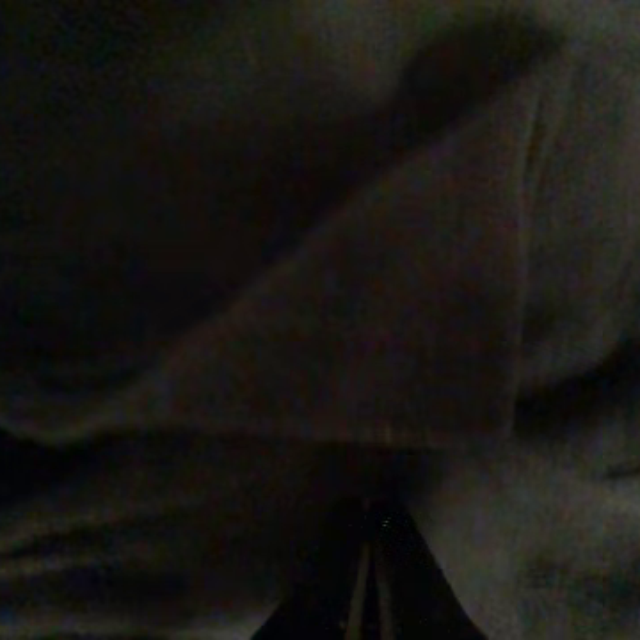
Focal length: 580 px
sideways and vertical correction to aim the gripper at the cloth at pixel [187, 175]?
Move 2.7 cm left and 5.5 cm up.
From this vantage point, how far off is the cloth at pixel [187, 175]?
Estimated at 8.6 cm.
